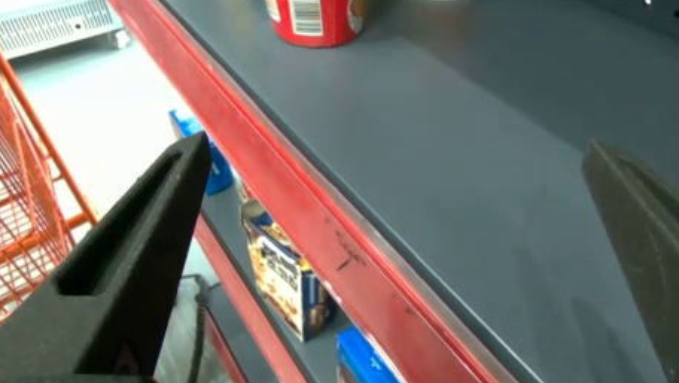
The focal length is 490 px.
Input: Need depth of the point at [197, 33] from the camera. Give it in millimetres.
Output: ~384 millimetres.
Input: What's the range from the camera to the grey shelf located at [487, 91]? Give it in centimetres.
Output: ~32.4 centimetres.
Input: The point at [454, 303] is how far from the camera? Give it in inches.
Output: ~8.7 inches.
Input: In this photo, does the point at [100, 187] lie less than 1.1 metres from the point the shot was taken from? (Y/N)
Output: N.
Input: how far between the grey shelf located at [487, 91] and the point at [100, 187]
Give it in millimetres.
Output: ~1374 millimetres.
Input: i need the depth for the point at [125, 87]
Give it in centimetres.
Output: ~170.0 centimetres.
